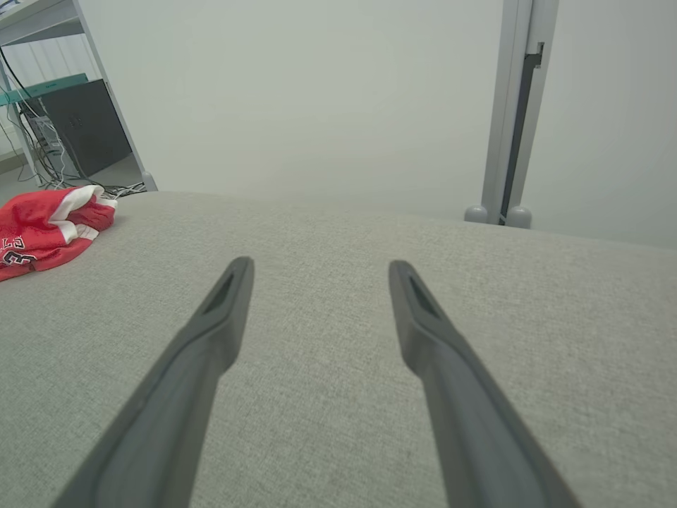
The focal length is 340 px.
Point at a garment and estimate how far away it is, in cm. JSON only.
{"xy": [25, 233], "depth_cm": 38.2}
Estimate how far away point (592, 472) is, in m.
0.150
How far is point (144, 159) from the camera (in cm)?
105.0
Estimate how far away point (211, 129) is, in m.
0.847
